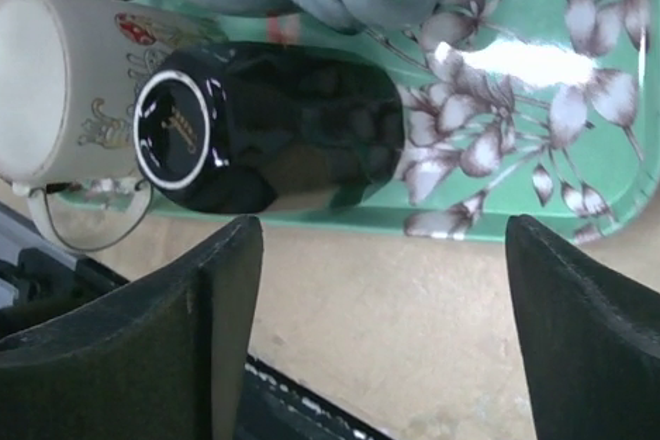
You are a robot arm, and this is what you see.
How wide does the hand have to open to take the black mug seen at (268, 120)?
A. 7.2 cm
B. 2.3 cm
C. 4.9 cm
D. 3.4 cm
A
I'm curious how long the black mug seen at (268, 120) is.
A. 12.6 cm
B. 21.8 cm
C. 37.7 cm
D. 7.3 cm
A
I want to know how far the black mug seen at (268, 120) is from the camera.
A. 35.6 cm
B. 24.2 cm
B
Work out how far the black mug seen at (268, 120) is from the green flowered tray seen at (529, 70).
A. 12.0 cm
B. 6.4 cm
A
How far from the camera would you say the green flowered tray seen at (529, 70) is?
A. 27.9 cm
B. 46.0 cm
A
